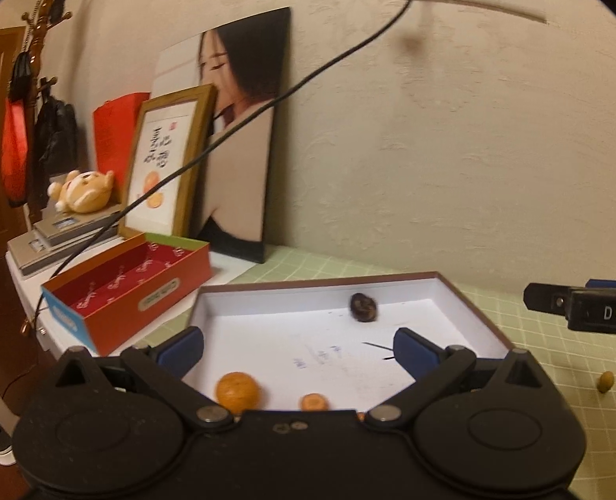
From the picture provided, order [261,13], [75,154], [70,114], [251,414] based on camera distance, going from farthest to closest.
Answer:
[75,154], [70,114], [261,13], [251,414]

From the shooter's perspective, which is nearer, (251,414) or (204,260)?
(251,414)

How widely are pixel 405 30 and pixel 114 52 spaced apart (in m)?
0.92

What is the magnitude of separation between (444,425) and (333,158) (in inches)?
19.54

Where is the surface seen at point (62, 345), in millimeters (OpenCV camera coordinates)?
(-333, 127, 276)

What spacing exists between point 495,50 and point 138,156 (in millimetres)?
756

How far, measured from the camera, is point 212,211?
547 mm

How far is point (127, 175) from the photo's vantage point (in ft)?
1.99

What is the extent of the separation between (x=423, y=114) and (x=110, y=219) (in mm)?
733

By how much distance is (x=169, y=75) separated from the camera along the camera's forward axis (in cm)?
55.9

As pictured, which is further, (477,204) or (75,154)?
(75,154)

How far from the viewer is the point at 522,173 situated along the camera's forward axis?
367 millimetres

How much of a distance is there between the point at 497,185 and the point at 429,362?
1.369ft

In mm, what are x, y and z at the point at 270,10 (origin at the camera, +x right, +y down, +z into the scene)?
(-69, -469, 426)

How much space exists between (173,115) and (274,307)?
46.1cm

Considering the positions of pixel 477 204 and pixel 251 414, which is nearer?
pixel 251 414

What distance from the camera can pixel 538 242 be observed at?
385 mm

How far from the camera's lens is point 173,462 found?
4.1cm

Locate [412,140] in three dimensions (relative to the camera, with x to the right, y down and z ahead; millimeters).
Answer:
(170, -180, 434)

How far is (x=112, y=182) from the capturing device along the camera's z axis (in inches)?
26.15

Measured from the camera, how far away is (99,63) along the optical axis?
2.309 feet

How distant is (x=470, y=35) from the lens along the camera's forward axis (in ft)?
1.05

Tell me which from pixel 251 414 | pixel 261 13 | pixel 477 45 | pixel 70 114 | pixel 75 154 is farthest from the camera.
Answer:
pixel 75 154
